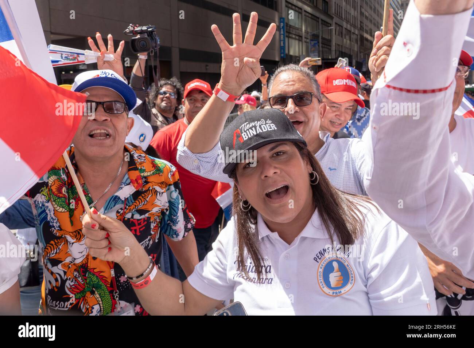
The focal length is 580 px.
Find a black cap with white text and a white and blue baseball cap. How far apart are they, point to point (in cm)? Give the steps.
Black cap with white text: at (255, 134), depth ≈ 131.4 cm
White and blue baseball cap: at (107, 83), depth ≈ 149.9 cm
Difference in the image plane ≈ 40.2 cm
Depth difference = 149.9 − 131.4 = 18.5 cm
Distance = √(difference in the image plane² + depth difference²) = √(40.2² + 18.5²) = 44.3 cm
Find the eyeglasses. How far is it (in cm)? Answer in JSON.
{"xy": [295, 98], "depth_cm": 174.3}
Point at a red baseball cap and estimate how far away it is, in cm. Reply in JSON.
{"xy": [339, 86], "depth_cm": 221.2}
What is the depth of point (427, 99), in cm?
82.1
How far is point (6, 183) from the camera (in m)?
1.215
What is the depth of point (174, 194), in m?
1.586
